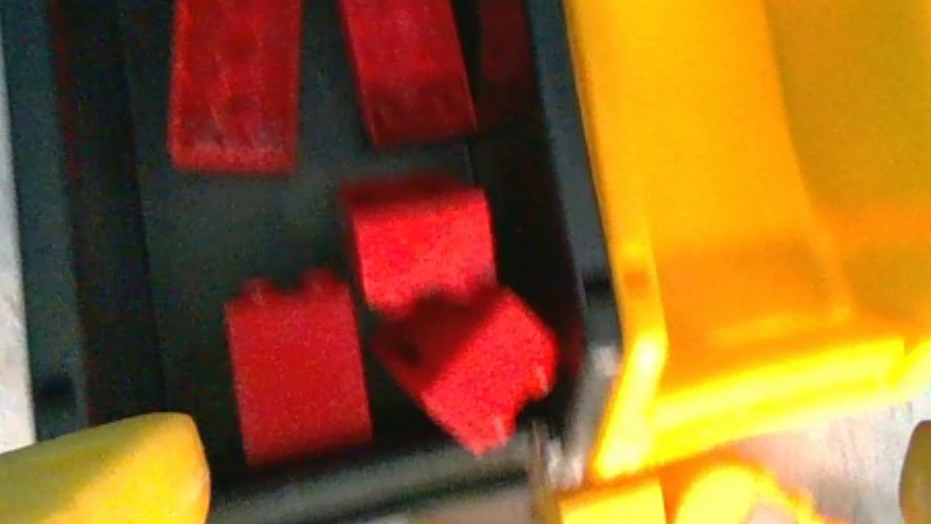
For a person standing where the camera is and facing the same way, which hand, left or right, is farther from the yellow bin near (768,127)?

Left.

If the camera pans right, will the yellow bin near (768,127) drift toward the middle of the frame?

Yes.

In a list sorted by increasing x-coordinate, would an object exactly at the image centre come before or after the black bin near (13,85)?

After.

